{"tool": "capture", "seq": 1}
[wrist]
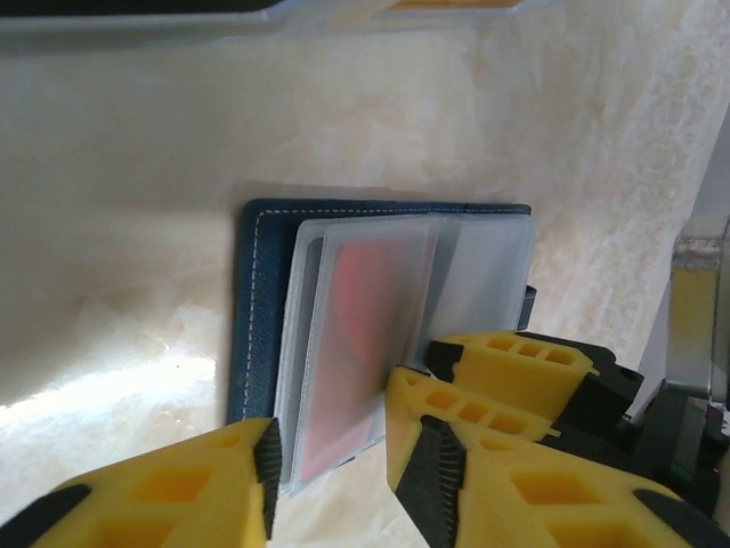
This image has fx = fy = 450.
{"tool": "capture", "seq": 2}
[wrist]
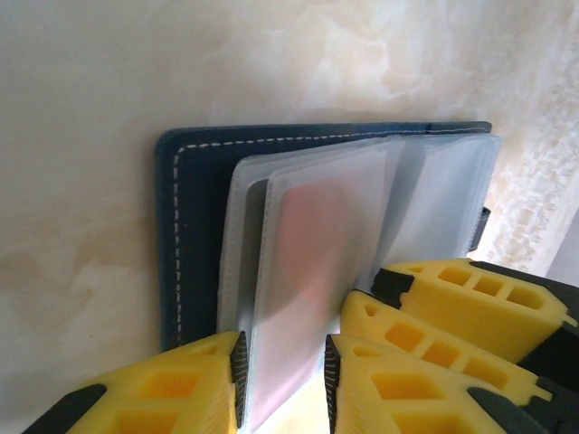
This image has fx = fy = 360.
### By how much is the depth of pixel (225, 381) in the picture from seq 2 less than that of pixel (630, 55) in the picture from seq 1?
200mm

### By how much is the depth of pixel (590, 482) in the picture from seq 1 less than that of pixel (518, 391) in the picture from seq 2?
23mm

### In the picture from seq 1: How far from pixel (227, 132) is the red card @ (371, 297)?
68mm

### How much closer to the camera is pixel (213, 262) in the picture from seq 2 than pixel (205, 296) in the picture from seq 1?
32mm

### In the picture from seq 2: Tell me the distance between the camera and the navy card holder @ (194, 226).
79mm

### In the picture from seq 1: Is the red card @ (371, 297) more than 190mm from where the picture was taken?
no

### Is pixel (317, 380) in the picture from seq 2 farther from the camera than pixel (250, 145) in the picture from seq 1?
yes

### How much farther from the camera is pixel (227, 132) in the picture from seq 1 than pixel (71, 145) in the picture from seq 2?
48mm

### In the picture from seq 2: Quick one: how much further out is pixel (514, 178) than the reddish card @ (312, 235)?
141mm

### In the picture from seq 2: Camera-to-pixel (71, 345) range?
75mm

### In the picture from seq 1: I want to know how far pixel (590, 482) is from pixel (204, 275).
95mm

